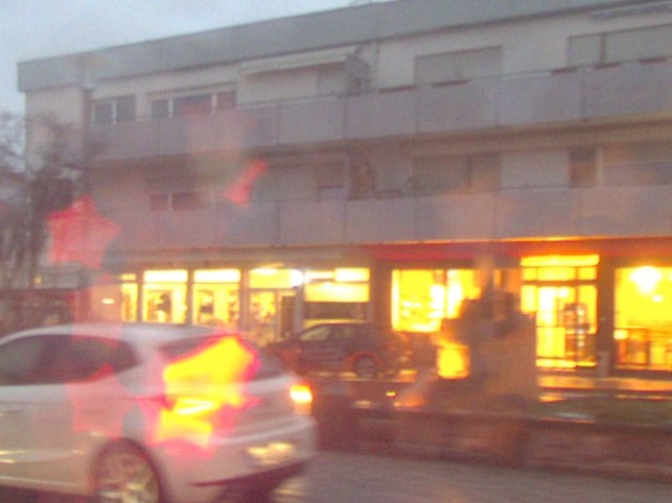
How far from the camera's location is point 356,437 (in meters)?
10.8

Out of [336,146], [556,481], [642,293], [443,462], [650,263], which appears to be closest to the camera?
[556,481]

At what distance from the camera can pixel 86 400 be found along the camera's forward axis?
24.1 ft

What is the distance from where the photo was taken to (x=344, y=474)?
10.2 m

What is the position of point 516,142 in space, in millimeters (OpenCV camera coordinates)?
(4569, -2725, 28219)

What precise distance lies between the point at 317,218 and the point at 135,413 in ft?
73.4

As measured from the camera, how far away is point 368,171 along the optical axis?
97.9 feet

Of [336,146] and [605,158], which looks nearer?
[605,158]

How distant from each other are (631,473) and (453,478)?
1494mm

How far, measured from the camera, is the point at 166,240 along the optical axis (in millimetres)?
31536

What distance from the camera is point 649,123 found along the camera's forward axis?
27.1 m

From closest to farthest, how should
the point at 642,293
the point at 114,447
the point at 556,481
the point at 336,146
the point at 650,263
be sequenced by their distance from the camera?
the point at 114,447, the point at 556,481, the point at 650,263, the point at 336,146, the point at 642,293

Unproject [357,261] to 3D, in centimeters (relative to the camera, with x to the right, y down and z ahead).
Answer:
(57, 28, 3033)

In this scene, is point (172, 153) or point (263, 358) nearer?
point (263, 358)

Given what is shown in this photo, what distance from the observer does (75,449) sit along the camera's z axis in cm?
735

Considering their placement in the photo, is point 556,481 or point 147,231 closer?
point 556,481

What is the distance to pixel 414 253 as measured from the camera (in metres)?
28.3

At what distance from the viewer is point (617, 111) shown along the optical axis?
1027 inches

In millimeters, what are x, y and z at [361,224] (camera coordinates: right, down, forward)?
(607, -702, 28718)

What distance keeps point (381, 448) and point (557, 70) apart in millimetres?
17896

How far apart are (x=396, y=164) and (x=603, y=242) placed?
6.35m

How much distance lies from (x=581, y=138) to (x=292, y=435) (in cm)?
2129

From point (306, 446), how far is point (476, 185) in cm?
2182
